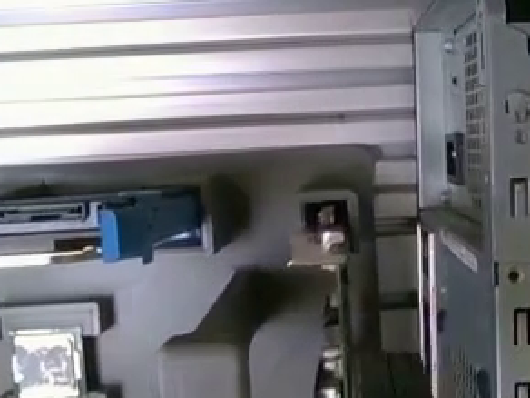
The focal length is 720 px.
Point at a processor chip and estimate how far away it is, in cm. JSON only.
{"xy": [48, 362], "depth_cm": 36.2}
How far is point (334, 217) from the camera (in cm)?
33.3
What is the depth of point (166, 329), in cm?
37.3
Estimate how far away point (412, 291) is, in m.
0.382
